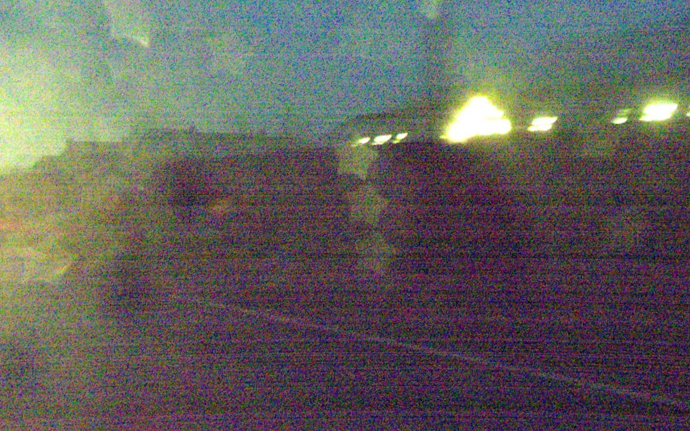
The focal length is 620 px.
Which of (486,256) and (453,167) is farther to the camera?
(453,167)

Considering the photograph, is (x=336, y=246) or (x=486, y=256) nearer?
(x=486, y=256)

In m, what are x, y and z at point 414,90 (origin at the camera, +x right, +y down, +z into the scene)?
(5.68, -9.81, 49.21)

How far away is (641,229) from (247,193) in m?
7.45

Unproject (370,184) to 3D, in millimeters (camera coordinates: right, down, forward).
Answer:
(405, -462, 9424)

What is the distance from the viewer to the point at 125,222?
1576 centimetres

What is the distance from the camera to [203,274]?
11.2 meters

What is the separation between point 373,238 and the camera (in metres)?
9.42

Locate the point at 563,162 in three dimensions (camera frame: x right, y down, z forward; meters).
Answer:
(2.58, -0.60, 7.05)

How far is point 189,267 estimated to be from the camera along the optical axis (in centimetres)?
1151

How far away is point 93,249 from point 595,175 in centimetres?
1348

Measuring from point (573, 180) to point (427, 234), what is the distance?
7.63 feet

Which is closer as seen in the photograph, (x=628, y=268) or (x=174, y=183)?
(x=628, y=268)

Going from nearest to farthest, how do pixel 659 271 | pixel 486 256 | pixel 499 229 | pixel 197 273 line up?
pixel 659 271 < pixel 486 256 < pixel 499 229 < pixel 197 273

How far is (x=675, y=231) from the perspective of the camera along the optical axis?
20.1ft

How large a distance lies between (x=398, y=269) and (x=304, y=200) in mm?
3153

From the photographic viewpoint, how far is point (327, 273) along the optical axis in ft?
33.7

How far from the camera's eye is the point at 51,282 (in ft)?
37.5

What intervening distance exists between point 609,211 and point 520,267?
1292 mm

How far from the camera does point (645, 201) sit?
20.8 feet

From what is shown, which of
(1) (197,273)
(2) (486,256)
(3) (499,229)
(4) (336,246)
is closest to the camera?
(2) (486,256)

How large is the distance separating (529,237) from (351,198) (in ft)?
10.5

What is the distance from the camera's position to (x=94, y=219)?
17162mm
